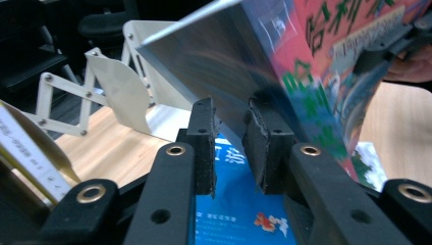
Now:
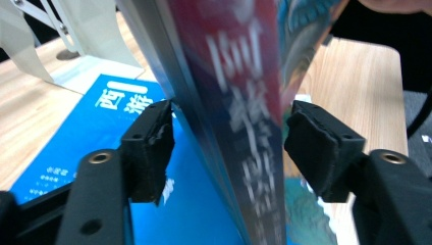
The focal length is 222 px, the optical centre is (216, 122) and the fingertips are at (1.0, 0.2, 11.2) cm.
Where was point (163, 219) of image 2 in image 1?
out of view
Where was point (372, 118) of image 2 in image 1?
[422, 160]
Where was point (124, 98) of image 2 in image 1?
[222, 150]
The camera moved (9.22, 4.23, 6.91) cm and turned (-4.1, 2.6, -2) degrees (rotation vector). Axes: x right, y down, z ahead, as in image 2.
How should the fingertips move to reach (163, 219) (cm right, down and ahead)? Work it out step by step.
Same point in image 1: out of view, so can't triangulate
Depth: about 15.2 cm
Right of the camera = (x - centre x) * depth / focal length = (163 - 216) * 15.2 / 222 = -3.6 cm
Down from the camera = (y - centre y) * depth / focal length = (219 - 122) * 15.2 / 222 = 6.6 cm
Offset = (right, down, depth) - fingertips = (-3.6, 6.6, 15.2) - (1.0, 0.2, 11.2) = (-4.6, 6.4, 4.0) cm
Is that point where the fingertips would close? no
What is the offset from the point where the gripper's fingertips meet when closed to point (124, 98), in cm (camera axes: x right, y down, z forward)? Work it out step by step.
Same point in image 1: (222, 150)
Lens distortion: small
With the camera's turn undone = (222, 150) rotated by (4.1, -2.6, 2) degrees = (211, 134)
Disparity in x = 211 - 124 = 87 px
Pixels from centre = 211 - 216 = -5 px
Depth = (focal length * move right - pixels from centre * move ahead) / disparity = (222 * 9.22 - (-5) * 6.91) / 87 = (2046.84 - (-34.55)) / 87 = 2081.39 / 87 = 23.9 cm
Right of the camera = (x - centre x) * depth / focal length = (124 - 216) * 23.9 / 222 = -9.9 cm
Down from the camera = (y - centre y) * depth / focal length = (98 - 122) * 23.9 / 222 = -2.6 cm
Offset = (right, down, depth) - fingertips = (-9.9, -2.6, 23.9) - (1.0, 0.2, 11.2) = (-10.9, -2.8, 12.7) cm
Is that point where the fingertips would close? no
